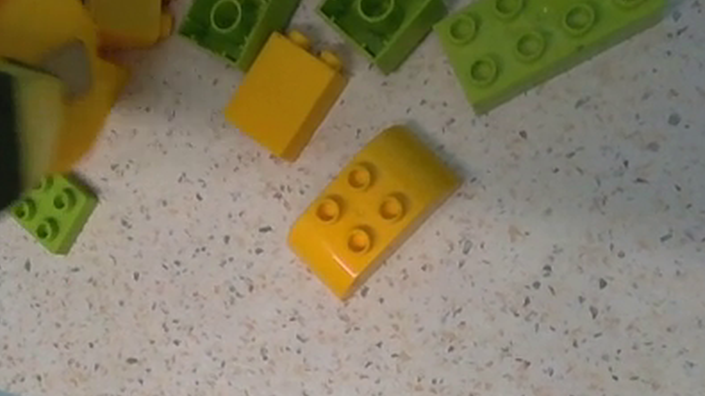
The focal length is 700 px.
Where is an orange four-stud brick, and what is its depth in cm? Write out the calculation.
Location: (373, 207)
Endpoints: (310, 268), (430, 149)
Span in pixels = √((430 − 310)² + (268 − 149)²) = 169 px
Real span ≈ 6.1 cm
Depth = focal length × real span ÷ span in pixels = 700 × 6.1 ÷ 169 = 25.3 cm
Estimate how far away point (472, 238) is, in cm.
25.3
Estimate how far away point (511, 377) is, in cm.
24.8
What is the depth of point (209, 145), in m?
0.295
